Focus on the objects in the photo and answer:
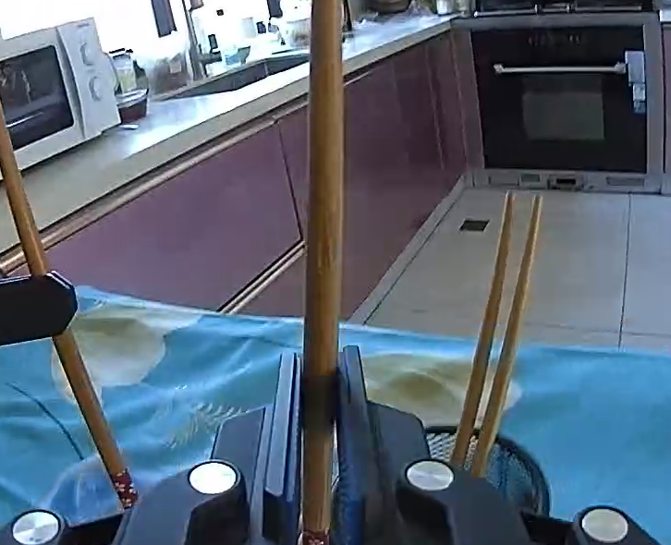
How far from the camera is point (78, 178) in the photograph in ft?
2.668

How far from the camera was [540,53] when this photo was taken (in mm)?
2118

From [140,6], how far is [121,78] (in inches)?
15.85

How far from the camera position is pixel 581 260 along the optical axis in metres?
1.868

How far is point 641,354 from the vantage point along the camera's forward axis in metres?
0.361

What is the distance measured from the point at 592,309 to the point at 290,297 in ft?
3.094

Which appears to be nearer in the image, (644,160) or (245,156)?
(245,156)

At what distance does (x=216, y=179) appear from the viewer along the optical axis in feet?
3.537

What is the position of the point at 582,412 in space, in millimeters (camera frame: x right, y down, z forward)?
(161, 93, 338)

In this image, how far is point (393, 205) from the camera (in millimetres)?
1880

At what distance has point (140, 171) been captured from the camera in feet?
2.956

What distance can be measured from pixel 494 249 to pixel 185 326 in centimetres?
170.9

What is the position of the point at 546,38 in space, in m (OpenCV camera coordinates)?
(0.878, -0.944, 2.075)

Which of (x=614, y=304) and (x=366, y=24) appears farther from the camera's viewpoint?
(x=366, y=24)

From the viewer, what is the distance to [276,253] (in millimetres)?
1292

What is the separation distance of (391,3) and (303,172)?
5.476 feet

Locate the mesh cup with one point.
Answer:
[513,465]

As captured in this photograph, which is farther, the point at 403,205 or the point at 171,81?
the point at 403,205
